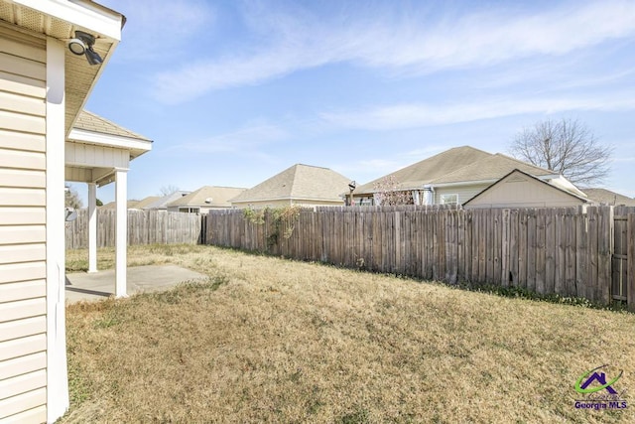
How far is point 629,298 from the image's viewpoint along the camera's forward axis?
474 cm

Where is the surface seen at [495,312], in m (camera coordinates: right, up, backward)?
(2.86, -1.61, -4.73)

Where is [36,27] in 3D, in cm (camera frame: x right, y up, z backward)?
(-211, 138, -221)

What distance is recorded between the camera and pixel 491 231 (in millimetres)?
6398

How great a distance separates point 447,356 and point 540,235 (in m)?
3.96

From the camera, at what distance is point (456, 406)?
8.00 feet

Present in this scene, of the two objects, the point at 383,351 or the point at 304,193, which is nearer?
the point at 383,351

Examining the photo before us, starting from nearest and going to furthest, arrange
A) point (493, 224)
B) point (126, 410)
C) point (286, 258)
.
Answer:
1. point (126, 410)
2. point (493, 224)
3. point (286, 258)

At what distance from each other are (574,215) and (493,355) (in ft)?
12.2

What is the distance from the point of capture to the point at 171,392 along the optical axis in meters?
2.67

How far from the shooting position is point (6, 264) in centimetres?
213

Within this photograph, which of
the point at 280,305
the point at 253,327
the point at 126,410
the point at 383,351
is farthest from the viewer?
the point at 280,305

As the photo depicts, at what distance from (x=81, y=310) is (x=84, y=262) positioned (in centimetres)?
642

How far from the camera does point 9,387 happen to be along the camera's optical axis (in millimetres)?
2133

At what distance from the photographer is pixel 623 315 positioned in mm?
4516

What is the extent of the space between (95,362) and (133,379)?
702mm

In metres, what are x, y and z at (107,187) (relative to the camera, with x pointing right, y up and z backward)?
(-7.13, 0.84, -10.02)

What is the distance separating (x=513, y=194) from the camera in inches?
368

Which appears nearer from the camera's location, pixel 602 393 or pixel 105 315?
pixel 602 393

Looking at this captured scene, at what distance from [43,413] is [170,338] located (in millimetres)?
1591

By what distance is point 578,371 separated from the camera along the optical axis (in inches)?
116

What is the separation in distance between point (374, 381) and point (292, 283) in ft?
13.8

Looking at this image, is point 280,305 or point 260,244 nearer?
point 280,305
